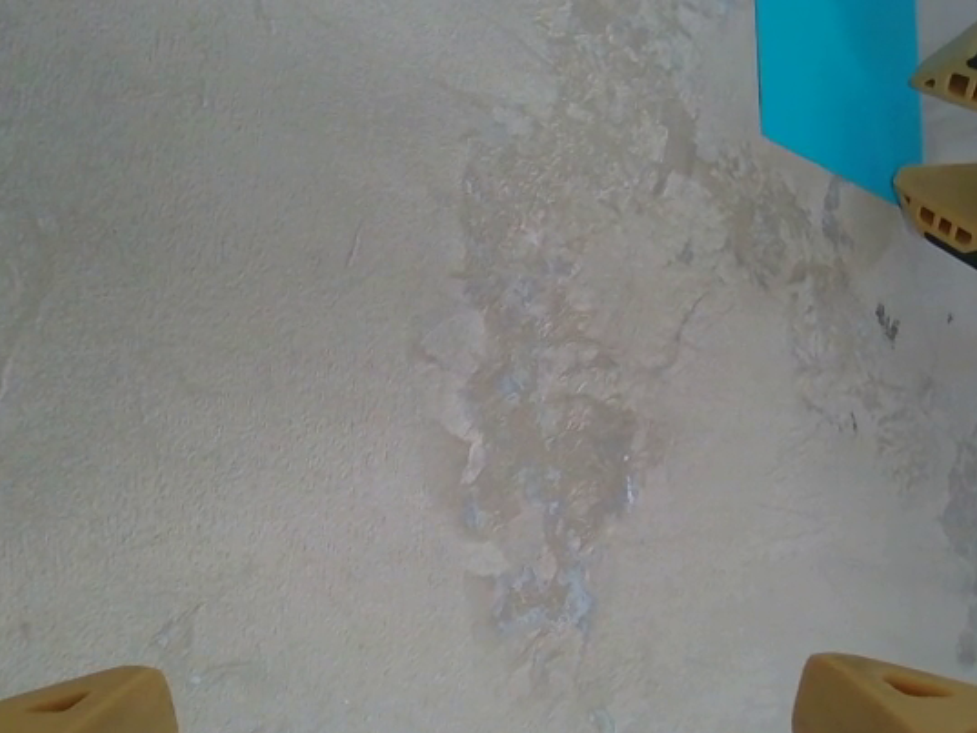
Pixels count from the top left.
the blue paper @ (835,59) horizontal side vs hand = right
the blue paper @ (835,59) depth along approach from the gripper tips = 0.34 m
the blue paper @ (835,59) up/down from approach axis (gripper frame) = up: 0.09 m
